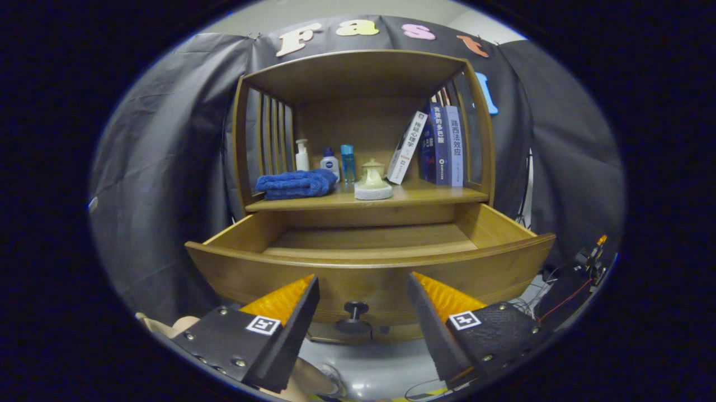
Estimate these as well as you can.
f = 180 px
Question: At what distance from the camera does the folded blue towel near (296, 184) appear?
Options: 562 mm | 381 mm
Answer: 381 mm

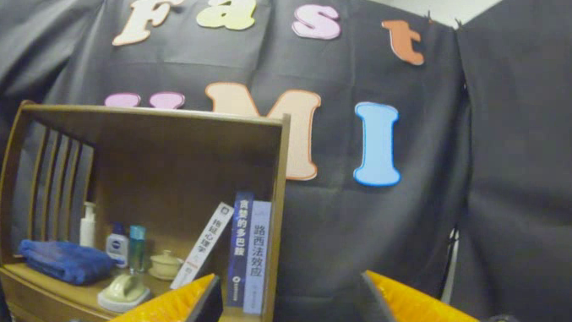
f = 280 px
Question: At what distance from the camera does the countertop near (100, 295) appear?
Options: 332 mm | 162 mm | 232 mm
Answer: 332 mm

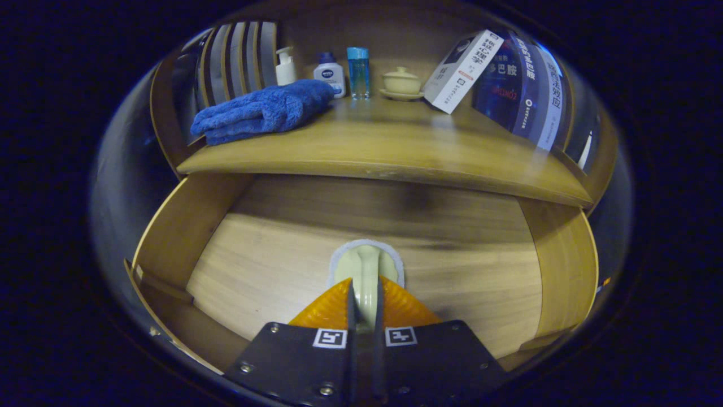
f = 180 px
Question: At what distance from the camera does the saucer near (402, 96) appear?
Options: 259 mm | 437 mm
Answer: 259 mm

